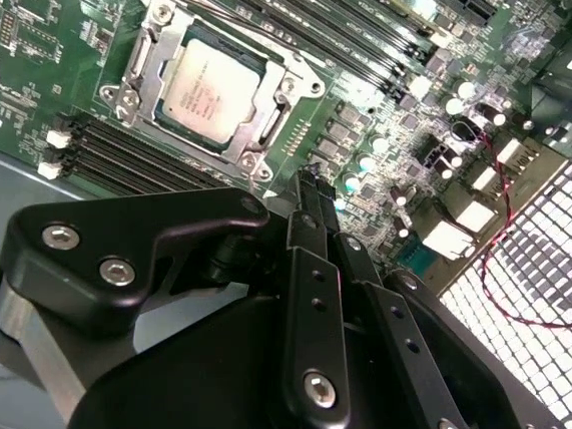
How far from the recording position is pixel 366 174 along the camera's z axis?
0.229 meters

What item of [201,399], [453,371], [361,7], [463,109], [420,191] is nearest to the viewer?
[201,399]

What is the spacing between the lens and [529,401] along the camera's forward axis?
91mm

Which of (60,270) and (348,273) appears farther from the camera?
(348,273)

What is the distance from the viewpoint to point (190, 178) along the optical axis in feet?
0.744

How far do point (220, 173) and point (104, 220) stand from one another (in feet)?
0.495

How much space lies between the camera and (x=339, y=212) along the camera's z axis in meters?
0.241

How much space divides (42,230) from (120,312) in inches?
0.84

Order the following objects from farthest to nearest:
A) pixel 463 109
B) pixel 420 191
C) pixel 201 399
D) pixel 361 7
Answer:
pixel 420 191 > pixel 463 109 > pixel 361 7 > pixel 201 399

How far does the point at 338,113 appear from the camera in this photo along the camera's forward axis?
20.8cm

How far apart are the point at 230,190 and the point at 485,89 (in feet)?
0.524

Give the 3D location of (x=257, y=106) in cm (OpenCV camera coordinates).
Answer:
(-1.4, -5.5, 20.3)

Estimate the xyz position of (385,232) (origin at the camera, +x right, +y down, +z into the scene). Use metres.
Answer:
(0.061, 0.011, 0.248)

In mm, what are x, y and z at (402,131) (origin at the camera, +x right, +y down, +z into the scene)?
(63, -45, 217)

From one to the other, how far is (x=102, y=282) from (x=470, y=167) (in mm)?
210

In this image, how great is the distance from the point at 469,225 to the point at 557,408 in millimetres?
94

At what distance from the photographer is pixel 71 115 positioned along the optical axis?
21.3cm

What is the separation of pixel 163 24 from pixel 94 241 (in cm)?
14.8

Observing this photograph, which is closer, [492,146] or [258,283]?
[258,283]

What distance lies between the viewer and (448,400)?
0.076 m

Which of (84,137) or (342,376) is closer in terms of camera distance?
(342,376)

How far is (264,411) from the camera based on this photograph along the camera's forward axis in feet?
0.214

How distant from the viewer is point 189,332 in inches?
2.90
